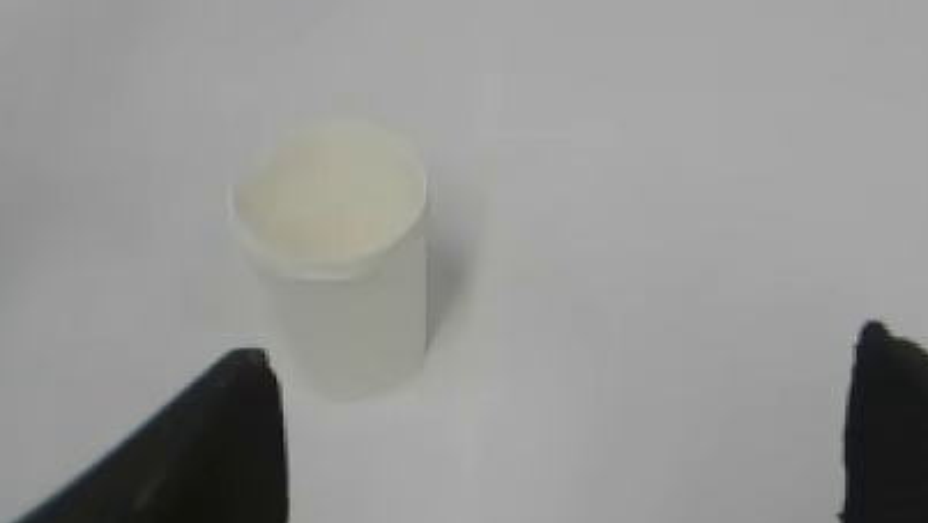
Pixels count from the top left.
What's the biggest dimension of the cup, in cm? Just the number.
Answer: 10.4
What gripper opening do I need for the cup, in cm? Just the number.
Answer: 6.0
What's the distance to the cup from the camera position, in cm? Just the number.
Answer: 44.7
